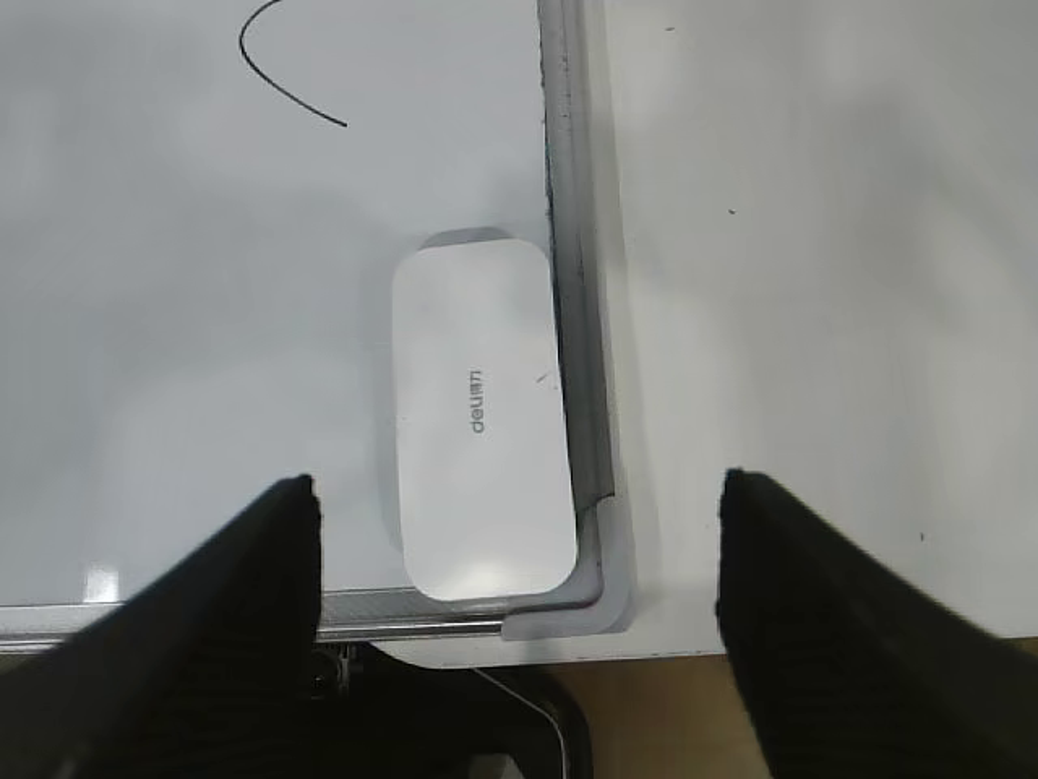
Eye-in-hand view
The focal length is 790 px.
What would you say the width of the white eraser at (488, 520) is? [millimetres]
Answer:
59 millimetres
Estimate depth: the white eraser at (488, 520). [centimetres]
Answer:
27.0 centimetres
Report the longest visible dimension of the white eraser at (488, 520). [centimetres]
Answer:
12.9 centimetres
